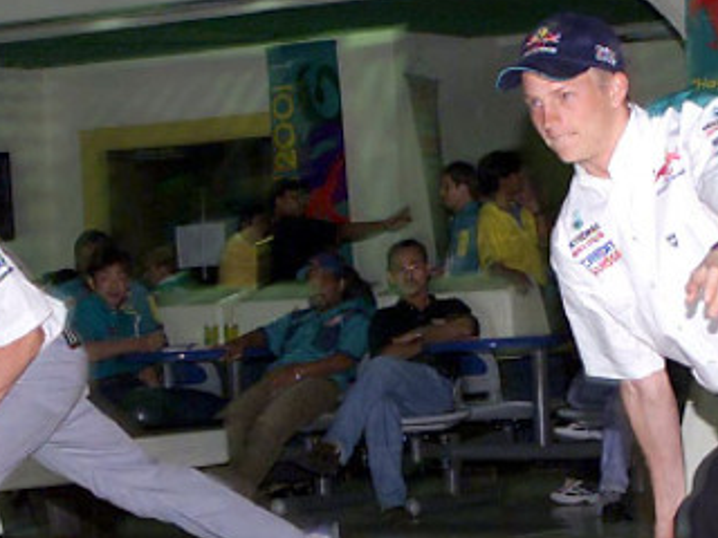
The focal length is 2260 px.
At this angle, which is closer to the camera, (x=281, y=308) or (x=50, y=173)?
(x=281, y=308)

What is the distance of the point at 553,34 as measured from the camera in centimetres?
383

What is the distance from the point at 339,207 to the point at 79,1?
13.5 feet

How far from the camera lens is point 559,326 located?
986 centimetres

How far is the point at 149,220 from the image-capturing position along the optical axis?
1745 centimetres

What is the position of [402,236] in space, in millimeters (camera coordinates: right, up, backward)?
(301, 224, -15673)

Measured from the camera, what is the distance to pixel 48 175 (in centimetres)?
1736

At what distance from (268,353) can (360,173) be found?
5.43 metres

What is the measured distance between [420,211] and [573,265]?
11.7 metres

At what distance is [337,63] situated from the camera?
1586 centimetres

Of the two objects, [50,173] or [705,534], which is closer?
[705,534]

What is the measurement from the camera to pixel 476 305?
9927 millimetres

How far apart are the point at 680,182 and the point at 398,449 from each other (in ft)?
17.5

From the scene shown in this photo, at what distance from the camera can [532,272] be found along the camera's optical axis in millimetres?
10077

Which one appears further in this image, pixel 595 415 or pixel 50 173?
pixel 50 173

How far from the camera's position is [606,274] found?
3.91 meters

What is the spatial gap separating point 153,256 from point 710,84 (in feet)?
14.2

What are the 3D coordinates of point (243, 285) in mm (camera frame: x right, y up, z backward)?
(-659, -96, -12891)

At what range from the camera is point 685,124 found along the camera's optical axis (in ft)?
12.6

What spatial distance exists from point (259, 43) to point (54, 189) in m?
2.24

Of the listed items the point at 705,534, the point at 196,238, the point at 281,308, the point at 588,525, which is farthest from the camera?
the point at 196,238

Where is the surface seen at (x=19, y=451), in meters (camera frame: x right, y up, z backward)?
(-0.73, -0.39, -4.84)

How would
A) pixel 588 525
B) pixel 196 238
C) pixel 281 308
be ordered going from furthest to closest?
1. pixel 196 238
2. pixel 281 308
3. pixel 588 525
